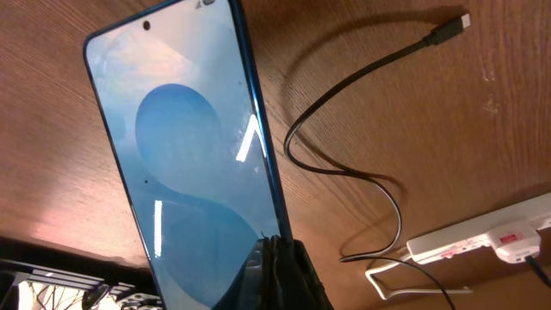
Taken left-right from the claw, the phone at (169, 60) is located 3.8 centimeters to the left.
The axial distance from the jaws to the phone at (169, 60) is 3.5 centimeters.
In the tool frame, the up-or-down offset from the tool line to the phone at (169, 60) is 5.9 centimeters up.
